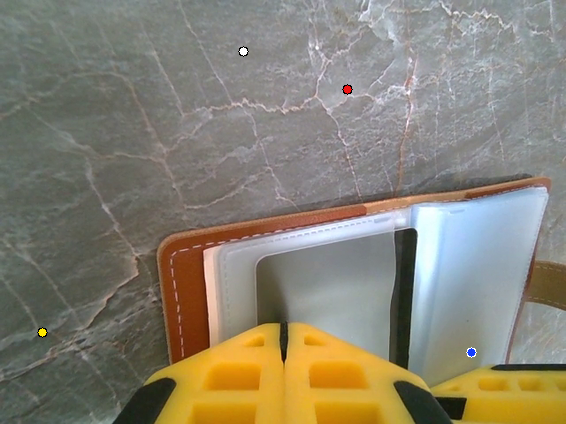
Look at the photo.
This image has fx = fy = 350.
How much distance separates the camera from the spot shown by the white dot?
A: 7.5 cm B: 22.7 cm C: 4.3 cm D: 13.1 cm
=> A: 7.5 cm
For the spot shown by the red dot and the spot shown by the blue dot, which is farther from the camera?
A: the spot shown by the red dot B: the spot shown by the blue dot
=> B: the spot shown by the blue dot
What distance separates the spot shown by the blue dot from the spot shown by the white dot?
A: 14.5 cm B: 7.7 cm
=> A: 14.5 cm
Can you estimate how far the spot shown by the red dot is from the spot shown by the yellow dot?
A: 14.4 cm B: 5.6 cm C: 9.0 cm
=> C: 9.0 cm
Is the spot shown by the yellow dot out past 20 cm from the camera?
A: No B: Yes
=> A: No
